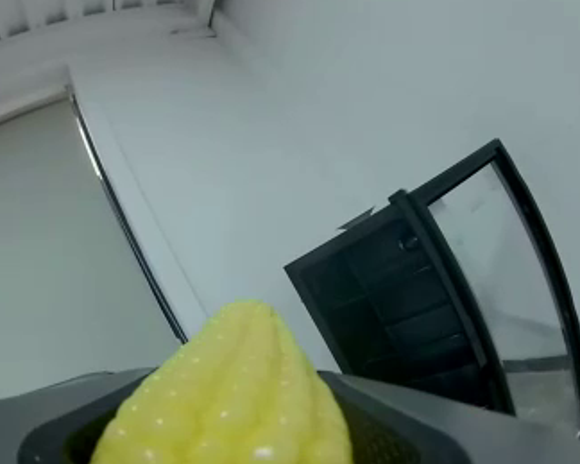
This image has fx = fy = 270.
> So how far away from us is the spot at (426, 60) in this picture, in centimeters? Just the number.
91.5
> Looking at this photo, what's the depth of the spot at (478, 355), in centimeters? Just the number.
50.9
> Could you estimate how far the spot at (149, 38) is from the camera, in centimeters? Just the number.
136.8
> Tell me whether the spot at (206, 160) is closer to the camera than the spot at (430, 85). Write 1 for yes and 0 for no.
0
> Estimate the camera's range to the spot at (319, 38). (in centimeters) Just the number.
118.4
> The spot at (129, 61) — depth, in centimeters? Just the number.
124.3
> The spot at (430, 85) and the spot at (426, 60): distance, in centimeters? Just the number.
9.8
